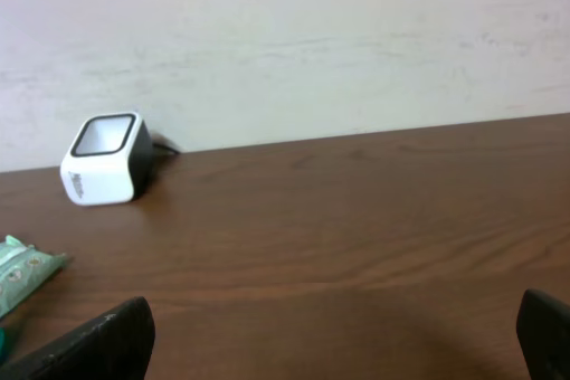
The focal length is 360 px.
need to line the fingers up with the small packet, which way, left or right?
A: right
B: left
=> B
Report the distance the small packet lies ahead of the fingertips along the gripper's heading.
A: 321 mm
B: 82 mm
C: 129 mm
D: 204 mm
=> D
